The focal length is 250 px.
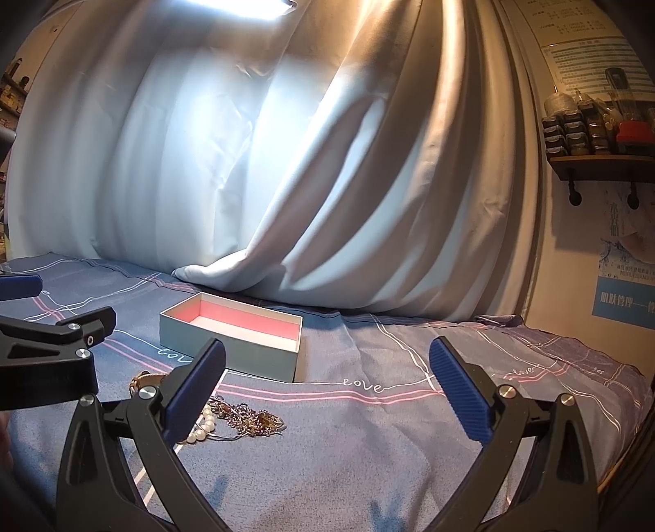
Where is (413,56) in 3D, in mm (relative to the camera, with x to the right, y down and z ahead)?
(233, -560, 474)

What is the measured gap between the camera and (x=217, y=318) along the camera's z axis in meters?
0.43

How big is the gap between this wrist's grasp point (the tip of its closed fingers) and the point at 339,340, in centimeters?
34.2

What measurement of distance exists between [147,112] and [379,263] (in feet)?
2.26

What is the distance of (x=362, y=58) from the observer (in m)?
0.40

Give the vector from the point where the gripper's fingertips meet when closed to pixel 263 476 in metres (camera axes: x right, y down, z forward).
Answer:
(-0.048, 0.121, 0.004)

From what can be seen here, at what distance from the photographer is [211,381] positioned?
0.09 m

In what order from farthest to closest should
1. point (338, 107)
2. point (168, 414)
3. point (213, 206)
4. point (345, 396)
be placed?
point (213, 206), point (338, 107), point (345, 396), point (168, 414)

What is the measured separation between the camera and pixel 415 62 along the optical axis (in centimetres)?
48.2

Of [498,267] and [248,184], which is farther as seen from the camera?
[498,267]

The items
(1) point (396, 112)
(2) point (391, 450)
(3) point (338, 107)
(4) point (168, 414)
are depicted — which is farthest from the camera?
(1) point (396, 112)

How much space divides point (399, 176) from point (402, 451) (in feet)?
1.74

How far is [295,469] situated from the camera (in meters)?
0.15

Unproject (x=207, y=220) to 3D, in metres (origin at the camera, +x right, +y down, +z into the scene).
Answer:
(-0.304, -0.112, 0.586)

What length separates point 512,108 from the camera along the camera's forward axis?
617 millimetres

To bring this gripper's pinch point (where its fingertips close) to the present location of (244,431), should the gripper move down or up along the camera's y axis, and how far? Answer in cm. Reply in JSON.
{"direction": "down", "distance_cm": 11.5}

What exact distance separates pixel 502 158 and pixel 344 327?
73.9 centimetres

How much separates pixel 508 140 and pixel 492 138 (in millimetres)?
87

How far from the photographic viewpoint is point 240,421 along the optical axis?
19.8 cm

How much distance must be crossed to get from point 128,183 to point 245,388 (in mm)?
586

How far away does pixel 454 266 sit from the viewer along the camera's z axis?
651 mm

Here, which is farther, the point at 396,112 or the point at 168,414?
the point at 396,112

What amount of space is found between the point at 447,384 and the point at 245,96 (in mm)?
685

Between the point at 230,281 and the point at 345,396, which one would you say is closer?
the point at 345,396

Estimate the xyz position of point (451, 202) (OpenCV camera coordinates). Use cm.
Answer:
(34.2, -17.0, 61.7)

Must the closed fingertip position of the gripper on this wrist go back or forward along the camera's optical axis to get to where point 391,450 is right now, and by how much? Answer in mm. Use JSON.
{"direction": "forward", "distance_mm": 53}

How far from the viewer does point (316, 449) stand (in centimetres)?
17.6
